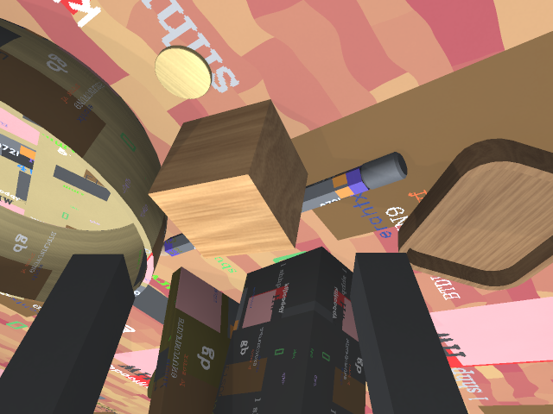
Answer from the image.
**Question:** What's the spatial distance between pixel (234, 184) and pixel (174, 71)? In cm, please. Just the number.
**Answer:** 4.6

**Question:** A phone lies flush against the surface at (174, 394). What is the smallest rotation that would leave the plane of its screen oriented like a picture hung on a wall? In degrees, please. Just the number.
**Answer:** 18

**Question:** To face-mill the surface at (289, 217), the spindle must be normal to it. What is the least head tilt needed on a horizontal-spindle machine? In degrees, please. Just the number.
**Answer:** 0

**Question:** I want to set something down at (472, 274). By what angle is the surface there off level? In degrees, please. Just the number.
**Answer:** 90

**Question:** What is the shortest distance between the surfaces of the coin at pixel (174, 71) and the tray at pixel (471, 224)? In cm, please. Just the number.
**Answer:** 8.9

